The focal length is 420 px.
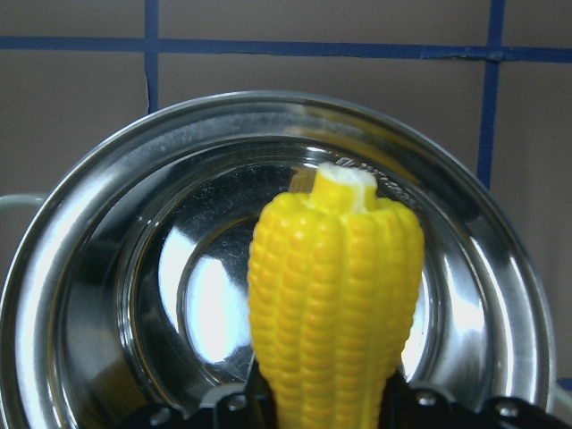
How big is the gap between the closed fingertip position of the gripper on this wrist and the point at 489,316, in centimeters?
9.1

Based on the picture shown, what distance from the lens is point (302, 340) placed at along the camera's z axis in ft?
0.370

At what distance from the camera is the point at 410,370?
254 mm

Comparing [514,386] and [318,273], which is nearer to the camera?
[318,273]

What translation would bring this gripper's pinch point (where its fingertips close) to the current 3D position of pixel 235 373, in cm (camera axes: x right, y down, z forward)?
(-4.6, 4.6, 11.4)

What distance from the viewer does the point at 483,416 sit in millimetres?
104

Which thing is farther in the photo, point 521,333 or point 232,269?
point 232,269

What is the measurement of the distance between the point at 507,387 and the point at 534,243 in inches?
5.60

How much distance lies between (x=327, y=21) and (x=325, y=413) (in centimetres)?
25.6

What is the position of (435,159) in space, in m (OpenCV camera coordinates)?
(0.060, -0.023, 0.168)

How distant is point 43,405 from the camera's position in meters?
0.187

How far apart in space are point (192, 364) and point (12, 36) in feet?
0.870

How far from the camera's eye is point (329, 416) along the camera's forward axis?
0.120m

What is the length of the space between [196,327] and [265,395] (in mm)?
166

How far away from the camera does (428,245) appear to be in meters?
0.233

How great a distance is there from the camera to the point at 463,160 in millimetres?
293

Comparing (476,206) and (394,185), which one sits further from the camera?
(394,185)

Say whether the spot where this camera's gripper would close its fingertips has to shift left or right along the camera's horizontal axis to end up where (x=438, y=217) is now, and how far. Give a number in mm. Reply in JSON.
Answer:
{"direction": "right", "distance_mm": 57}

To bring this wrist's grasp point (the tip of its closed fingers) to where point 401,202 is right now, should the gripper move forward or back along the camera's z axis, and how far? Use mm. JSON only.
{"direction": "forward", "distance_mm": 31}

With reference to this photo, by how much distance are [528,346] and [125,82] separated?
293 millimetres

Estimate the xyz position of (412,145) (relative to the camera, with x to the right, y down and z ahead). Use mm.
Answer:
(50, -28, 167)

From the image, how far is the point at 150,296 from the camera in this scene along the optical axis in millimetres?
265

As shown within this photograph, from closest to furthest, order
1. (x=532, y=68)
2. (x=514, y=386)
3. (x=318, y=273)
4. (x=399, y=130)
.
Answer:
(x=318, y=273)
(x=399, y=130)
(x=514, y=386)
(x=532, y=68)

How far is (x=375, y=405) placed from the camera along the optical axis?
0.421 feet

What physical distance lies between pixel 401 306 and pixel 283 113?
9.3cm

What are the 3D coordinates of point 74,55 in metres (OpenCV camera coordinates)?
(-0.152, -0.115, 0.296)

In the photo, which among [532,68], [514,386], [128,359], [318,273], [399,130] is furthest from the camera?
[532,68]
